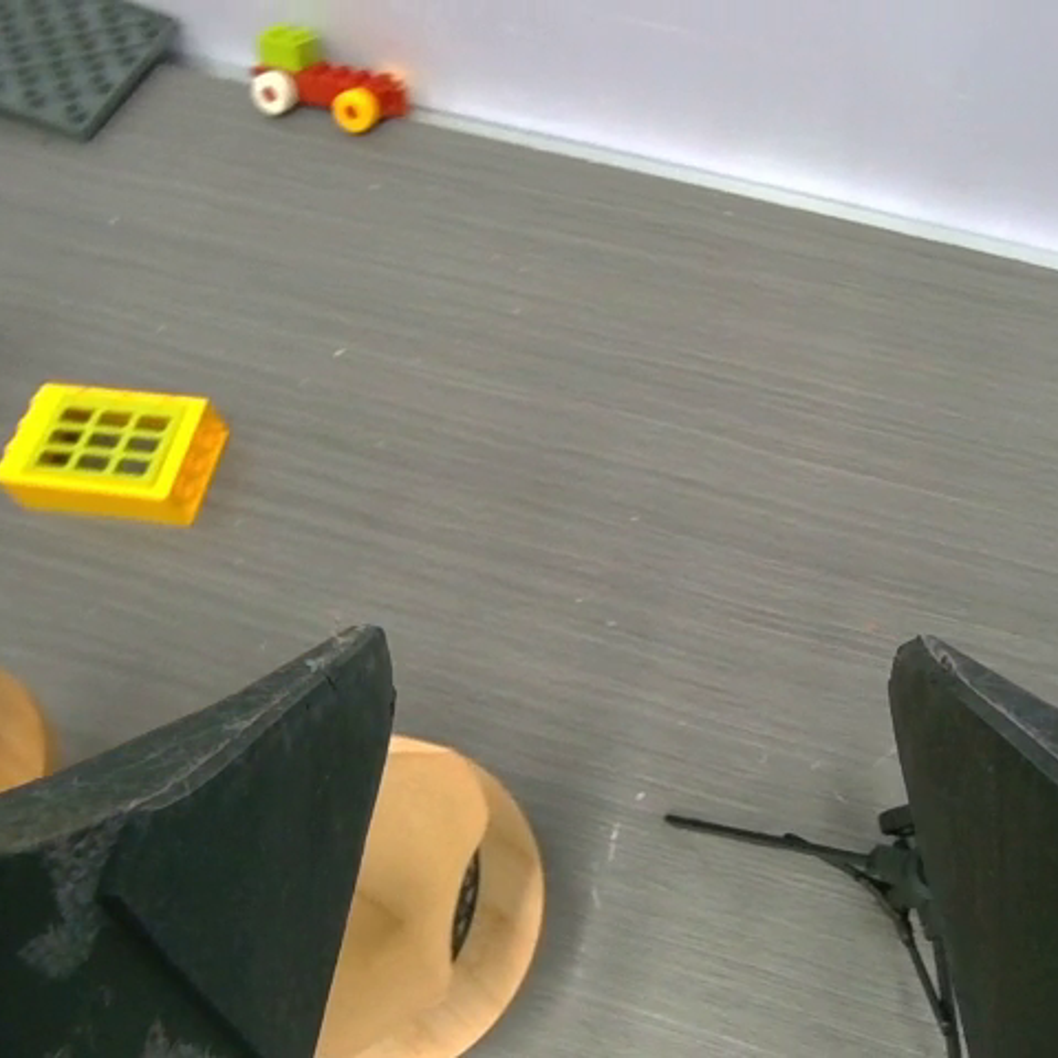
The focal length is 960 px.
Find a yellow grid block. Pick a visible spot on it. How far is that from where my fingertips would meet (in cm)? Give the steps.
Where the fingertips would meet: at (639, 656), depth ~ 14.9 cm
Yellow grid block: at (115, 450), depth ~ 50.7 cm
Ahead = object depth - fingertip depth = 50.7 - 14.9 = 35.8 cm
Right of the fingertips ~ -28.7 cm
Down from the fingertips ~ -6.6 cm
Distance = sqrt(ahead**2 + right**2 + down**2) = sqrt(35.8**2 + (-28.7)**2 + (-6.6)**2) = 46.4 cm
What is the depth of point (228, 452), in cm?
54.7
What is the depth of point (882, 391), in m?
0.575
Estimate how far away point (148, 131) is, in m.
0.676
